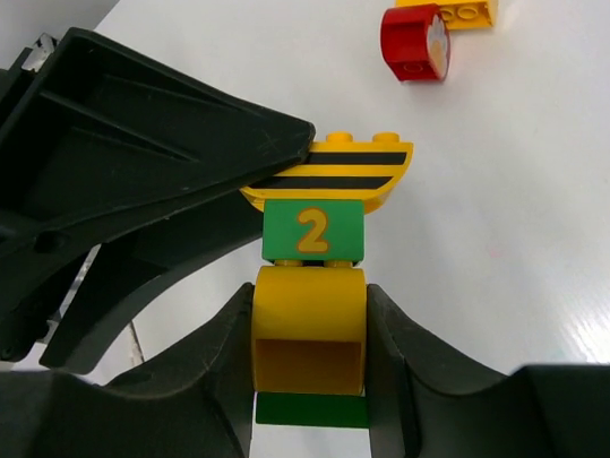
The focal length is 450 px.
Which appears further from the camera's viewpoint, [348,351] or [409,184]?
[409,184]

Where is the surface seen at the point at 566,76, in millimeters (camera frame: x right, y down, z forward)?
(174, -102, 289)

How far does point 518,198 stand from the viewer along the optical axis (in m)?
0.293

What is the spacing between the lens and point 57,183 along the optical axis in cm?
13.5

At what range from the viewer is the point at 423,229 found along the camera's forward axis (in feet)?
1.056

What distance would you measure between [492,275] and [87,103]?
10.13 inches

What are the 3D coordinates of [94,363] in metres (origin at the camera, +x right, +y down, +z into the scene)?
(-0.086, 0.055, 0.184)

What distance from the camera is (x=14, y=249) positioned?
11.9 centimetres

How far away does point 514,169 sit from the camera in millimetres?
297

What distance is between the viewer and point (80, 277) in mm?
179

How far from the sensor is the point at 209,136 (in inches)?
5.49

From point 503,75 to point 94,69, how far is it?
27.2 cm

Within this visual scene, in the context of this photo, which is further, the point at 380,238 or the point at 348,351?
the point at 380,238

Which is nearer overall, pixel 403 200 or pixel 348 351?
pixel 348 351

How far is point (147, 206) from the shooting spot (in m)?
0.132

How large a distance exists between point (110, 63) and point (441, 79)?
256 mm

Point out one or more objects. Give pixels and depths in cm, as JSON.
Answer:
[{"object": "green plate", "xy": [310, 409], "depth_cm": 13.5}]

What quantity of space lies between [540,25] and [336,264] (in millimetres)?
271
